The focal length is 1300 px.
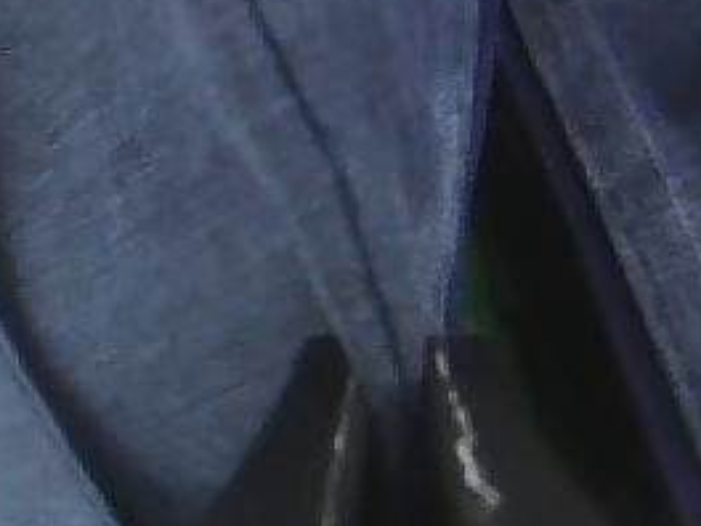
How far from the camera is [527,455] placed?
103 millimetres

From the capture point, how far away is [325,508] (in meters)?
0.096

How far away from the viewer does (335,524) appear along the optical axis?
95mm

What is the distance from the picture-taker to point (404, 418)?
107mm

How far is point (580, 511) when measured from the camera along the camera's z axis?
0.095m

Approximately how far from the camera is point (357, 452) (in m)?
0.104
